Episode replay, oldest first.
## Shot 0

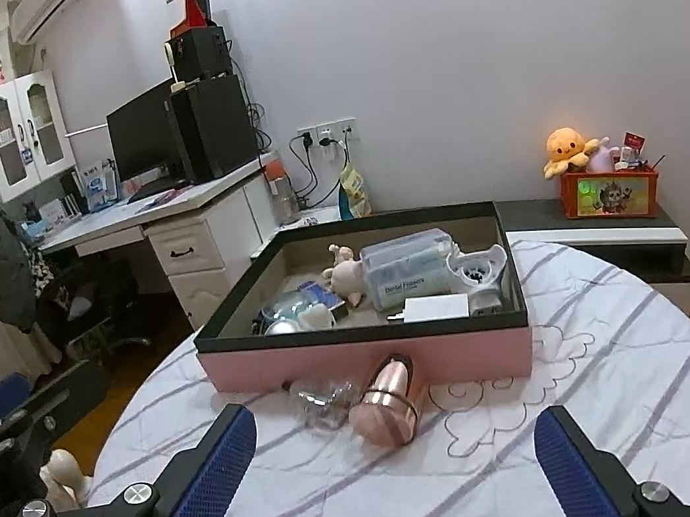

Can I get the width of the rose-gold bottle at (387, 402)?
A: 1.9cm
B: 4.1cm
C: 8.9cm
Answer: B
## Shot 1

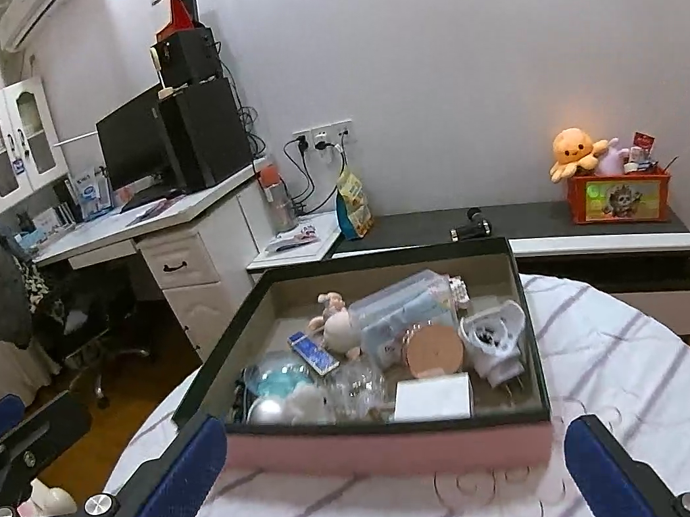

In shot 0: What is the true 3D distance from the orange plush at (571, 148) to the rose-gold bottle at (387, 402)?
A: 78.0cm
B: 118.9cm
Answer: B
